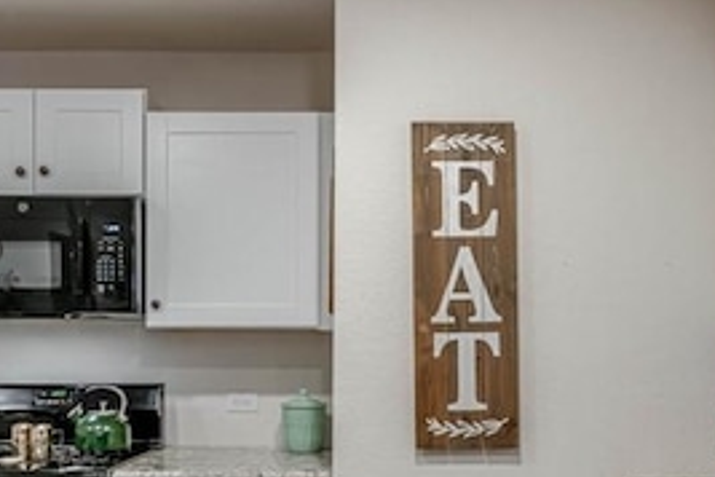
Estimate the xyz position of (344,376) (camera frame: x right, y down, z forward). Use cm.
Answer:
(-4, 43, 273)

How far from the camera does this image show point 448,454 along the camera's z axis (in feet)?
8.79

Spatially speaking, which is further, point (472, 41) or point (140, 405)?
point (140, 405)

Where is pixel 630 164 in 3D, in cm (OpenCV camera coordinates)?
(86, -22, 277)

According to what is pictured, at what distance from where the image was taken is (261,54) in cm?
382

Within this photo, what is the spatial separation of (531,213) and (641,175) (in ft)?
1.20

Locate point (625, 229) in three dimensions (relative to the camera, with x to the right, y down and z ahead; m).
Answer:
(0.84, -0.02, 2.74)

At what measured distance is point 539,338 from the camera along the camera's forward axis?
2706mm

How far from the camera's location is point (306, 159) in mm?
3267

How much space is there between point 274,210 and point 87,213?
2.16 feet

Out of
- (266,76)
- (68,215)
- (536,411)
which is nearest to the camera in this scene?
(536,411)

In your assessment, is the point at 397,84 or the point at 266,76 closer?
the point at 397,84

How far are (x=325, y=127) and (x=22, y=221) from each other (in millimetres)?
1124

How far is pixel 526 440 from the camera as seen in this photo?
267cm

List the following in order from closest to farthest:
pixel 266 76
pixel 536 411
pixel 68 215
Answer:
pixel 536 411
pixel 68 215
pixel 266 76

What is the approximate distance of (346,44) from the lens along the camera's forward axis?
9.33ft

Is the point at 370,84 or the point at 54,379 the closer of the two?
the point at 370,84

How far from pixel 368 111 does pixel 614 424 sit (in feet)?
4.07

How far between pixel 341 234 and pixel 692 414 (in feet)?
4.05

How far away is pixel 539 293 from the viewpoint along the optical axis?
272 cm

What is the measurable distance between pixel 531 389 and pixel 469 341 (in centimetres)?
25

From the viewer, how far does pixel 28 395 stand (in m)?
3.55

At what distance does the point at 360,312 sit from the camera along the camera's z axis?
9.02 ft
